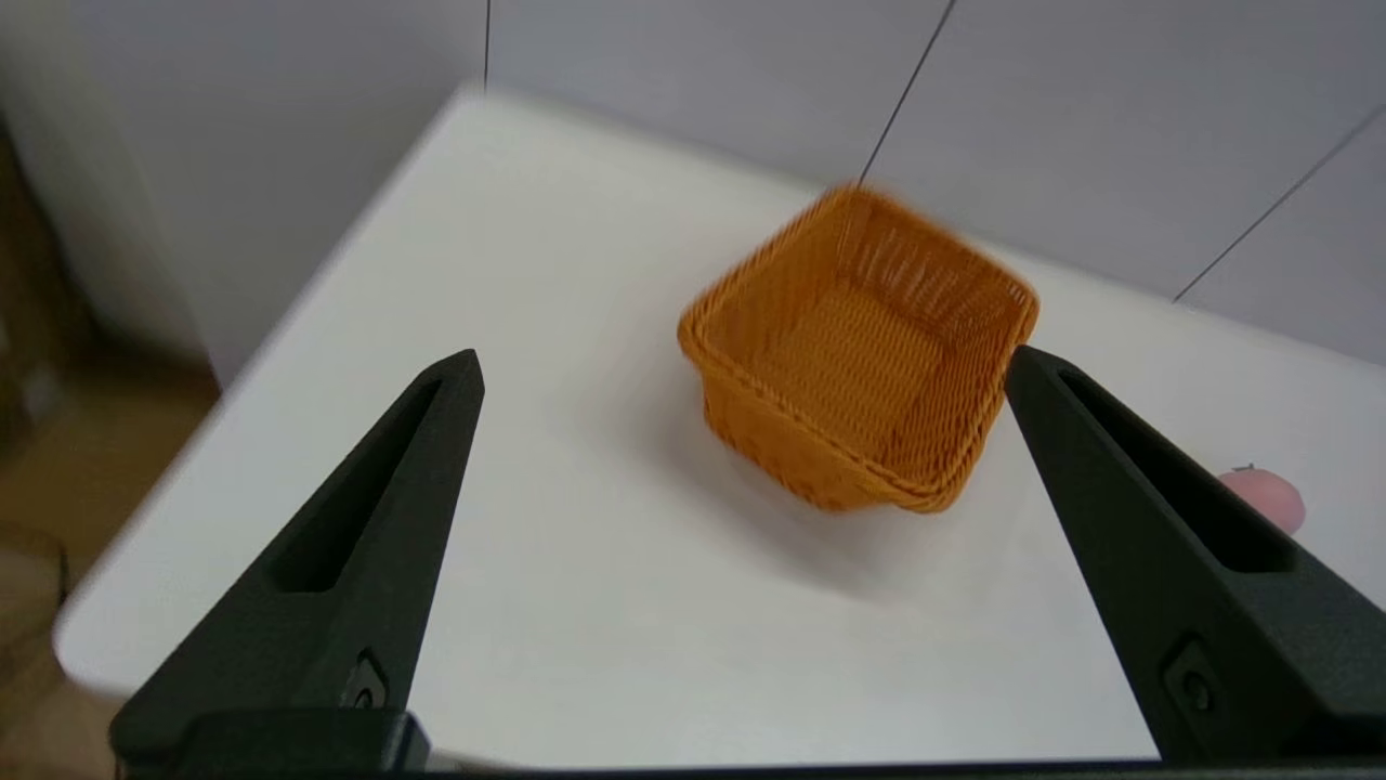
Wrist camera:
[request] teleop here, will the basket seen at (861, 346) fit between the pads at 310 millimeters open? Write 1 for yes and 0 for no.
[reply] 1
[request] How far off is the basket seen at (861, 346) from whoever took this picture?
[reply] 23.6 inches.
